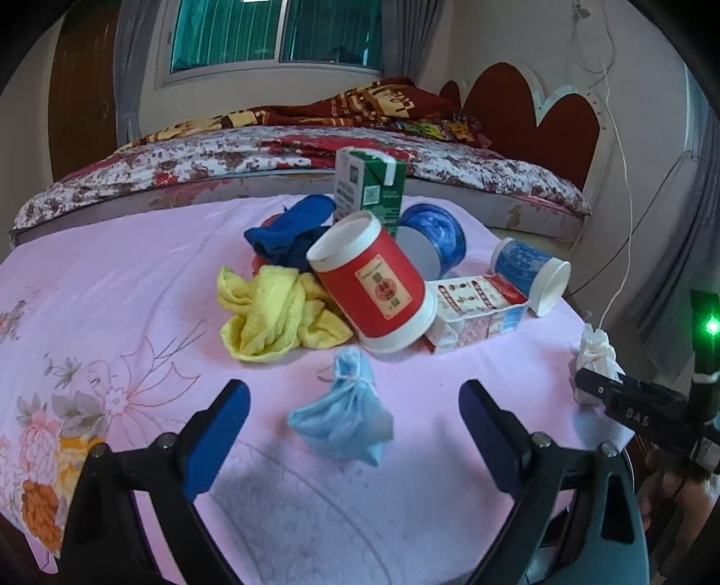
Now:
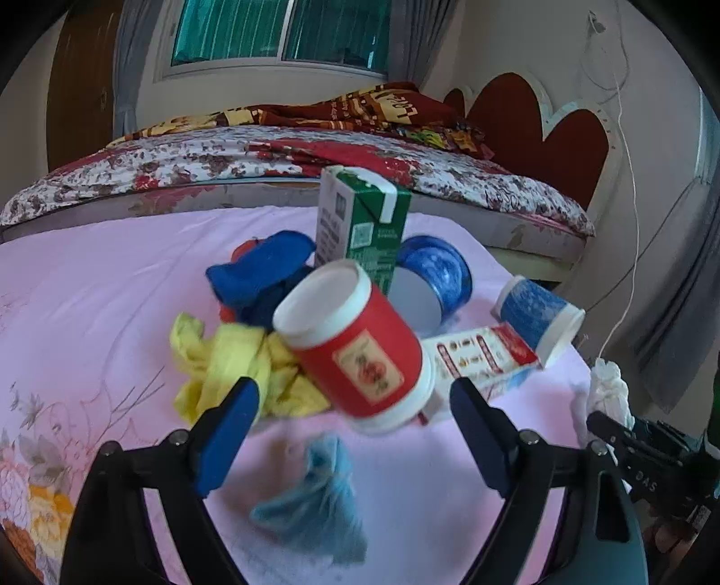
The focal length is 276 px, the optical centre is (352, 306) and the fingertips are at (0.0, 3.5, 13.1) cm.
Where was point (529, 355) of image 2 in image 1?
[520, 297]
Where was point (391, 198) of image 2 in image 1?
[392, 166]
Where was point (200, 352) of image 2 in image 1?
[245, 289]
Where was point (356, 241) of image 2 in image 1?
[367, 200]
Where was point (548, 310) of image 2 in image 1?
[535, 262]
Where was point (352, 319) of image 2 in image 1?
[368, 245]
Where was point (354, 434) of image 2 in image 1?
[374, 359]
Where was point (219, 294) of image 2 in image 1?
[260, 244]
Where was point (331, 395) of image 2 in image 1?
[353, 320]
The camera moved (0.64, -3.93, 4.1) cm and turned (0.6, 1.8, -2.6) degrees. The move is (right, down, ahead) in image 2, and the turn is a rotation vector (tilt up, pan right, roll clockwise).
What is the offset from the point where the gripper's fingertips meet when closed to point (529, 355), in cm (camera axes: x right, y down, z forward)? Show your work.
Match in image 1: (520, 297)
Lens distortion: too large to triangulate
Estimated depth: about 19.3 cm
Right of the camera: about 14.9 cm
Down from the camera: about 4.1 cm
From the fingertips = (right, down, depth) - fingertips = (14.9, 4.1, 19.3) - (0.0, 3.5, 13.1) = (14.9, 0.6, 6.2) cm
Would closing now pinch that exact spot? no
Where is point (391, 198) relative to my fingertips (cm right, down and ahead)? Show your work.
Match in image 1: (392, 166)
Lens distortion: too large to triangulate
Estimated depth: about 14.1 cm
Right of the camera: about 2.2 cm
Down from the camera: about -5.9 cm
From the fingertips = (right, down, depth) - fingertips = (2.2, -5.9, 14.1) - (0.0, 3.5, 13.1) = (2.2, -9.4, 1.0) cm
Would closing now pinch that exact spot? no
